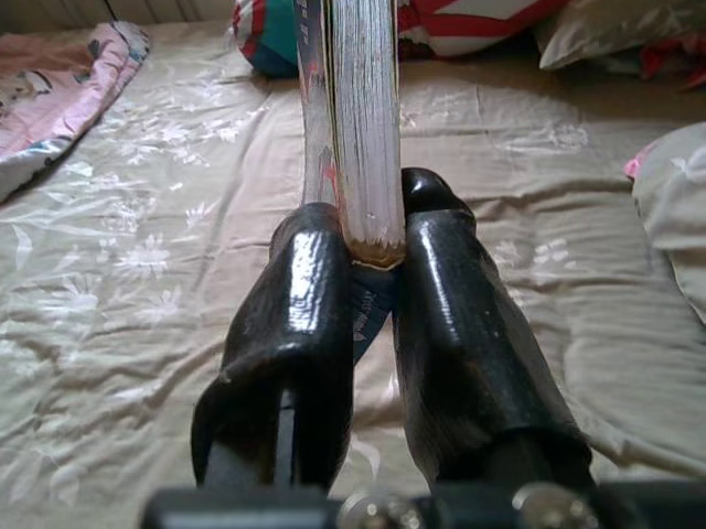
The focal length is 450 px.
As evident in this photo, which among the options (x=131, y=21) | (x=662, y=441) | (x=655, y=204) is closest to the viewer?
(x=662, y=441)

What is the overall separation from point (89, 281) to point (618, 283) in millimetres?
675

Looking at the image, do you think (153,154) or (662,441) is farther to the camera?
(153,154)

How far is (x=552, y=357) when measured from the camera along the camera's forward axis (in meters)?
0.458

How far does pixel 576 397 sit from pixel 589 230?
9.69 inches

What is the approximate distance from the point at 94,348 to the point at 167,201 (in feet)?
0.916

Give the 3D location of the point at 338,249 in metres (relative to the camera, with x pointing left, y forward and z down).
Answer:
(0.002, 0.067, -0.002)

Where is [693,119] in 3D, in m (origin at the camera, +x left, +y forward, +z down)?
(-0.556, 0.705, -0.227)

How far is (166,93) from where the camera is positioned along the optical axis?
0.988 metres

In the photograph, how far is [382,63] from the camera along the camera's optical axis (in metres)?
0.070

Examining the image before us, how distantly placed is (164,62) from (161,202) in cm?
58.7

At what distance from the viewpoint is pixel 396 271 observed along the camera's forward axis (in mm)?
73

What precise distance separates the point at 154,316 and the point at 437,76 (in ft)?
2.302

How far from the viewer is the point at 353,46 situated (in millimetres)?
69

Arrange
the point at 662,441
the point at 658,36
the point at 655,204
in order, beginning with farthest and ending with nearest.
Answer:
the point at 658,36, the point at 655,204, the point at 662,441

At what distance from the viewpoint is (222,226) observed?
65.7cm

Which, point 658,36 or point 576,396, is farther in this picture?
point 658,36

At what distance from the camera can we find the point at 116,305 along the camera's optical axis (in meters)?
0.566

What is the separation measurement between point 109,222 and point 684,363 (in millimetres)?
769

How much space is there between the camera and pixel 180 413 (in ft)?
1.481

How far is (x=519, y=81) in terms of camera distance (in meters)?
0.845

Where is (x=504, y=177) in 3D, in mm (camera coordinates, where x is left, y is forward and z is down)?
(-235, 664, -124)

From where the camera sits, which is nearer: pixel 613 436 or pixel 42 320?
pixel 613 436
